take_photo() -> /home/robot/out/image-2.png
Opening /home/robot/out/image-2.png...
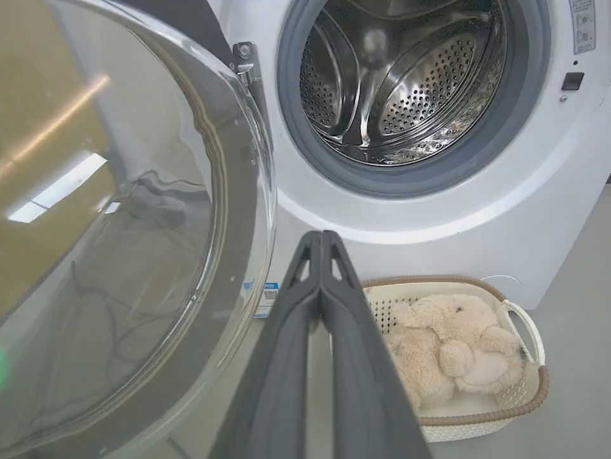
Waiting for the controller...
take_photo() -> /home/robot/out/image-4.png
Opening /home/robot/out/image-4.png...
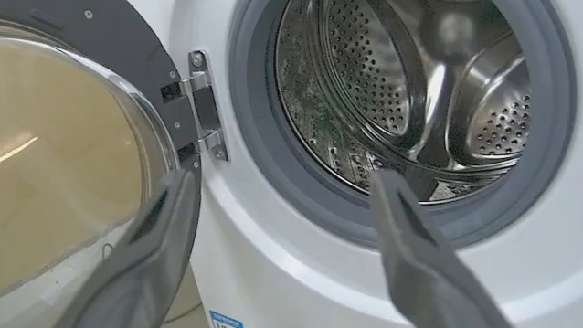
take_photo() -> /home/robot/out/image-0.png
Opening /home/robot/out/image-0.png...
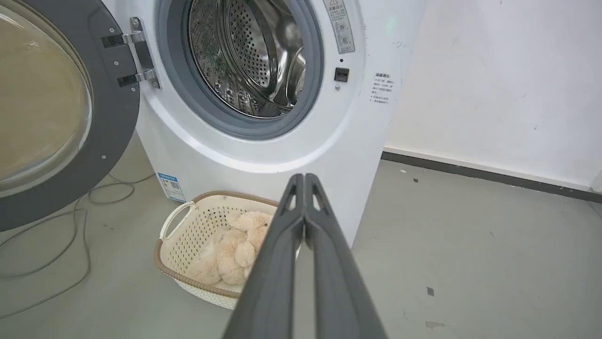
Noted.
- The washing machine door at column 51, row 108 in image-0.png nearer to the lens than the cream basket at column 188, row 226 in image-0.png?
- Yes.
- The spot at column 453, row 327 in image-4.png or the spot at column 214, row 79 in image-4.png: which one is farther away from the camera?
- The spot at column 214, row 79 in image-4.png.
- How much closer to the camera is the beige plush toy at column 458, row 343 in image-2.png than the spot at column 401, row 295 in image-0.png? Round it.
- 4 in.
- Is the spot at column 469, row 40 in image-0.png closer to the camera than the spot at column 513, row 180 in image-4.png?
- No.
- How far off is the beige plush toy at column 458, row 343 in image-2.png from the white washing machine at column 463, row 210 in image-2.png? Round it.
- 8 in.
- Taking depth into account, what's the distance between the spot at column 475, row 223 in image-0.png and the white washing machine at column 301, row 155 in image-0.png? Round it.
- 27 in.
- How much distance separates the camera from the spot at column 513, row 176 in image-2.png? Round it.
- 18 in.
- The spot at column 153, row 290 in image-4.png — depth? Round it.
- 3 in.
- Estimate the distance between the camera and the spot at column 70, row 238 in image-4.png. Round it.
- 17 in.
